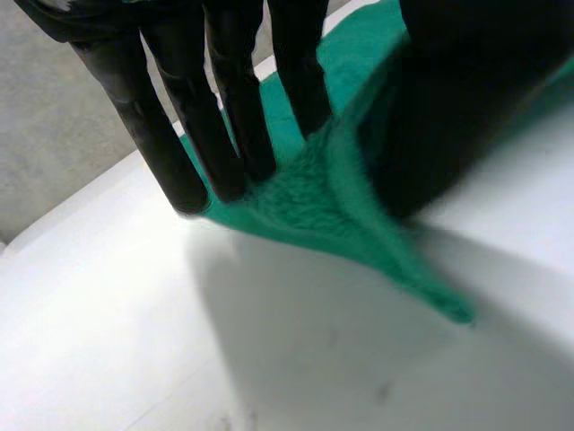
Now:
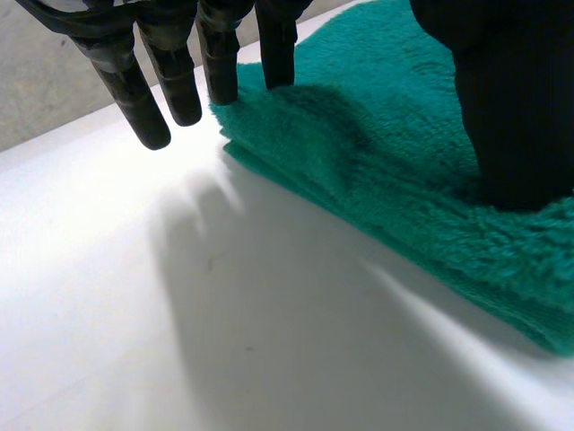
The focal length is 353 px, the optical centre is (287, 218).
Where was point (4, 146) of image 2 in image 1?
[107, 165]
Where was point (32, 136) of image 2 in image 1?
[129, 152]
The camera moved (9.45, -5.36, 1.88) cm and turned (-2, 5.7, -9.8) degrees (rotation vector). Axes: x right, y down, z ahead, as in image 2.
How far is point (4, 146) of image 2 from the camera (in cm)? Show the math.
Match in image 1: (107, 165)
Lens distortion: small
Corrected for the turn = (107, 165) rotated by (2, -5.7, 9.8) degrees = (73, 114)
Parallax in x = 73 - 4 = 69 px
Pixels from centre = 73 - 287 = -214 px
Depth = (focal length * move right - pixels from centre * move ahead) / parallax = (353 * 9.45 - (-214) * 1.88) / 69 = (3335.85 - (-402.32)) / 69 = 3738.17 / 69 = 54.2 cm
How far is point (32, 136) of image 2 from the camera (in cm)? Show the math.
Match in image 1: (129, 152)
Lens distortion: small
Corrected for the turn = (129, 152) rotated by (2, -5.7, 9.8) degrees = (99, 105)
Parallax in x = 99 - 32 = 67 px
Pixels from centre = 99 - 287 = -188 px
Depth = (focal length * move right - pixels from centre * move ahead) / parallax = (353 * 9.45 - (-188) * 1.88) / 67 = (3335.85 - (-353.44)) / 67 = 3689.29 / 67 = 55.1 cm
